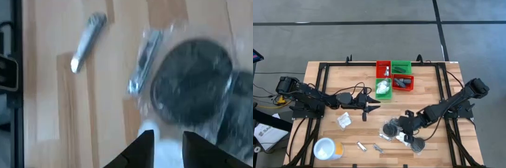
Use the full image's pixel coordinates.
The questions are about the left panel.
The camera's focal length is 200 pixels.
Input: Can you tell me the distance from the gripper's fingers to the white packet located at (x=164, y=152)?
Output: about 8.4 cm
